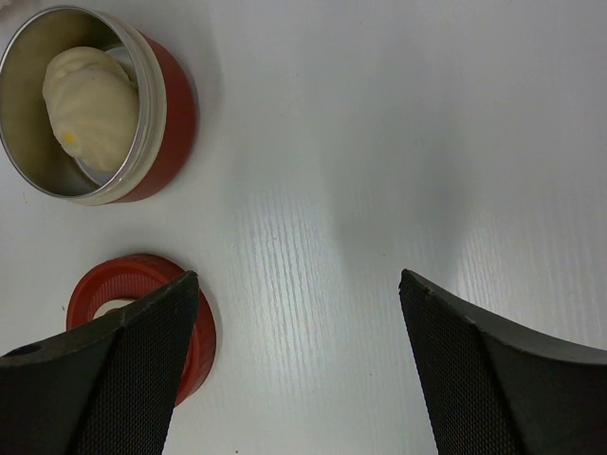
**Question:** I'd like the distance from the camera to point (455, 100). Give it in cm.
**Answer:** ~20.5 cm

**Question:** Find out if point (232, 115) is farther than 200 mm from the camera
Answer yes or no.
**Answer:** yes

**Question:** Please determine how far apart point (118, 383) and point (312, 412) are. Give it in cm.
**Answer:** ~18.9 cm

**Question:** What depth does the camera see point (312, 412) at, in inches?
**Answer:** ~9.6 in

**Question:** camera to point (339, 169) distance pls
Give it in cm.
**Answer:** ~22.6 cm

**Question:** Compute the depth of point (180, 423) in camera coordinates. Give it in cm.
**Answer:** ~27.6 cm

